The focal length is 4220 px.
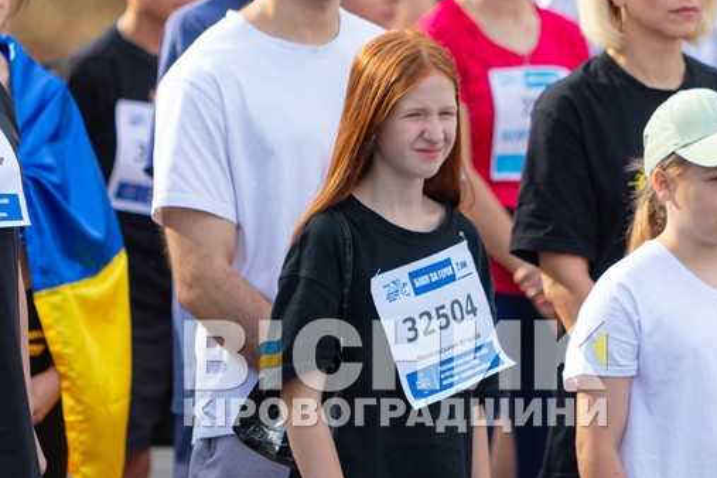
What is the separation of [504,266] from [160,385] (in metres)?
1.59

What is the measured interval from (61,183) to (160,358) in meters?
2.25

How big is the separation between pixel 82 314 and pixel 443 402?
1.84 m

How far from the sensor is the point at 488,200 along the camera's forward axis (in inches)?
439

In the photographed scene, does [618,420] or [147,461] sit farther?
[147,461]

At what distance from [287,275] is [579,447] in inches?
30.1

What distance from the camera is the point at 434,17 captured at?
39.7 ft

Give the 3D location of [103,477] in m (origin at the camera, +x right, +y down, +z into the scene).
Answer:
(-0.62, 0.58, 10.26)

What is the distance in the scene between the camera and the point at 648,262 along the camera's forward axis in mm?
8763

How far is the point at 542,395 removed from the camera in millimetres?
10856

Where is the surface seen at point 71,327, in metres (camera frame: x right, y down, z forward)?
(-0.69, 0.21, 10.11)

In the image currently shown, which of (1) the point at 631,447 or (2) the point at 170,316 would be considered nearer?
(1) the point at 631,447

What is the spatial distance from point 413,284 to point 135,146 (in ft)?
13.6

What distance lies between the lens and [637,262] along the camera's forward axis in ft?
28.8

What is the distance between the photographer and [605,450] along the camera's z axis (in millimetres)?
8614

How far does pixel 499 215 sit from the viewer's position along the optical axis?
36.5 feet

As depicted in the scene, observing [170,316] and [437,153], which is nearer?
[437,153]

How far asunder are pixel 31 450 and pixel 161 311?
410cm

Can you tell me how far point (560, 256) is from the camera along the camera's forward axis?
9.79 metres

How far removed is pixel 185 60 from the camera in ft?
30.8

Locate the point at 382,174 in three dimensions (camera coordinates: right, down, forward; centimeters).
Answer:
(5, -13, 858)
